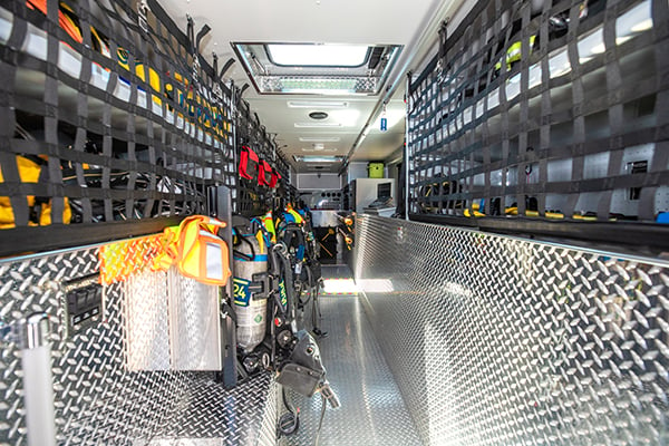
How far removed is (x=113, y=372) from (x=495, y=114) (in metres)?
2.00

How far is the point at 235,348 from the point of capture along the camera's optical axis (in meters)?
1.77

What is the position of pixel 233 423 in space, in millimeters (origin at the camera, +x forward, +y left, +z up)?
(1449, 550, -1091)

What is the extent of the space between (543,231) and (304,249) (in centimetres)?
279

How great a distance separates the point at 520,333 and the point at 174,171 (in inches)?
66.7

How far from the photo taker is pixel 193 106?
1.68 meters

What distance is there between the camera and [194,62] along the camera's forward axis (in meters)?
1.77

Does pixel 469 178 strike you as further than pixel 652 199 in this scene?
Yes

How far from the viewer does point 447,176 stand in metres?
1.68

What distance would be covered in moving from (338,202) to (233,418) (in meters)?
10.3

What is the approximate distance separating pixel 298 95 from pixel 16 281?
9.69ft

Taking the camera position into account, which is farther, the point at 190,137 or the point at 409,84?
the point at 409,84

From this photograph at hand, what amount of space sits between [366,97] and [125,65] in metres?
2.57

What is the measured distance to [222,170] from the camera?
2176 mm

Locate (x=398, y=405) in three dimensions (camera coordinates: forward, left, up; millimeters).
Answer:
(2029, -489, -1392)

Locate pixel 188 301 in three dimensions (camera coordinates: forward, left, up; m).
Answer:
(1.58, 0.86, -0.47)

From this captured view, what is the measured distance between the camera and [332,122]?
170 inches

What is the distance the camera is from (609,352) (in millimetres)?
614

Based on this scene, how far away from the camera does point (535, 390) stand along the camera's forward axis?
2.68ft

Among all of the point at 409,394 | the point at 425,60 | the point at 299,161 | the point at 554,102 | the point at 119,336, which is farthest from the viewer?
the point at 299,161

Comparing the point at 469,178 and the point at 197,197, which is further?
the point at 197,197

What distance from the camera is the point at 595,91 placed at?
1254 millimetres

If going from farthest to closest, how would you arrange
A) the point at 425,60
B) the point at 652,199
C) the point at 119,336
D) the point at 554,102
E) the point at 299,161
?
the point at 299,161
the point at 425,60
the point at 554,102
the point at 119,336
the point at 652,199
